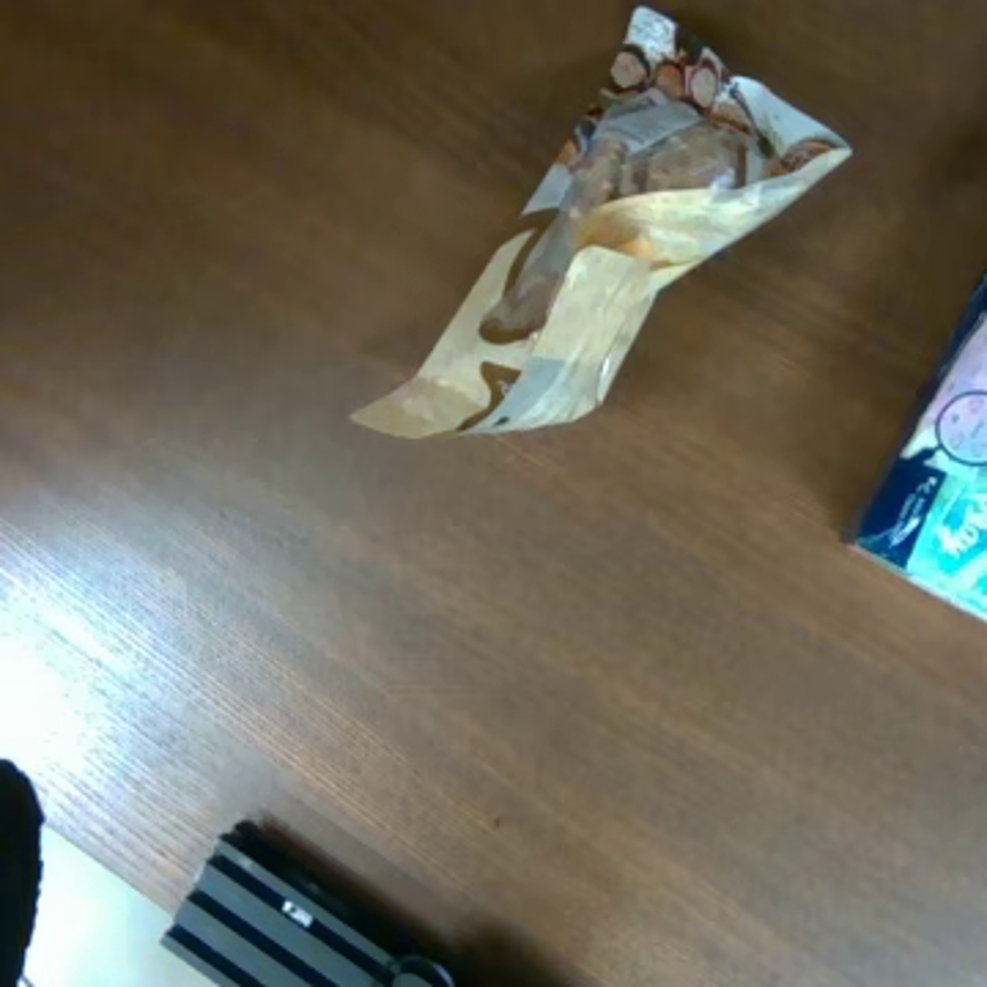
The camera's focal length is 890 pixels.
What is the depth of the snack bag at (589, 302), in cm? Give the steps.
Physical size ≈ 16.5 cm
Endpoints: (502, 428), (744, 79)
Size in the image = √((744 − 502)² + (428 − 79)²) = 425 px
Distance = focal length × physical size ÷ size in the image = 890 × 16.5 ÷ 425 = 34.6 cm
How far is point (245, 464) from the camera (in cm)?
42.9
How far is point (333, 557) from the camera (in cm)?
42.1
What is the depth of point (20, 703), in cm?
44.5
